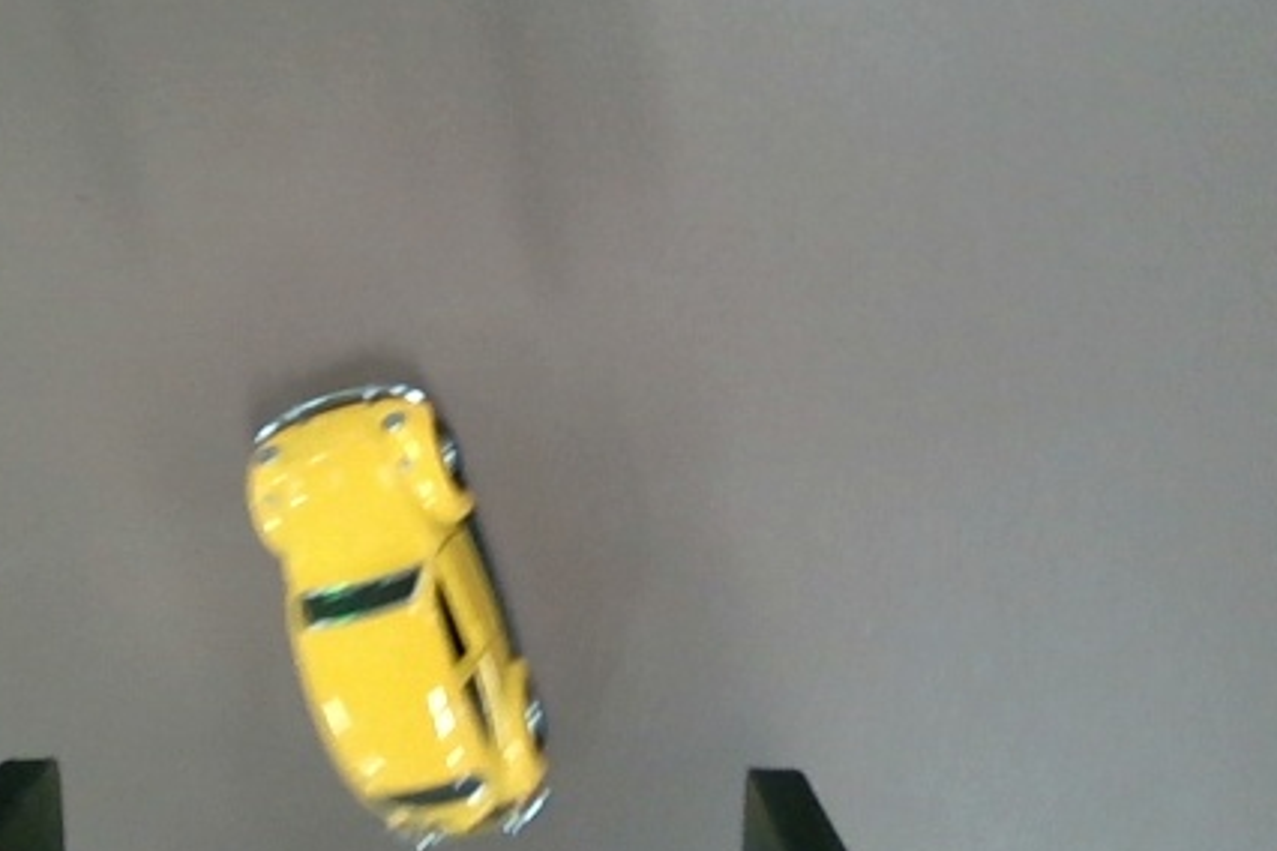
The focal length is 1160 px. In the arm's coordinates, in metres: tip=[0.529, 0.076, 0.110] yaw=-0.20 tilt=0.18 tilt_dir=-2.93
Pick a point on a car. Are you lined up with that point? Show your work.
Car: at (394, 615)
Spot straight below the gripper: (517, 531)
Offset right in the picture: about -0.023 m
Offset up in the picture: about -0.009 m
Picture right, in the arm's axes = (cos(yaw), sin(yaw)) = (cos(-0.20), sin(-0.20)) = (0.980, -0.199)
Picture up, in the arm's axes = (-sin(yaw), cos(yaw)) = (0.199, 0.980)
Move = offset right * picture right + offset up * picture up = -0.023 * (0.980, -0.199) + (-0.009) * (0.199, 0.980) = (-0.024, -0.004) m
Target = tip + move = (0.529, 0.076) + (-0.024, -0.004) = (0.505, 0.072) m
Length of the move = sqrt((-0.024)^2 + (-0.004)^2) = 0.024 m
Lined up (within 0.02 m)? 0.024 >= 0.02, so no
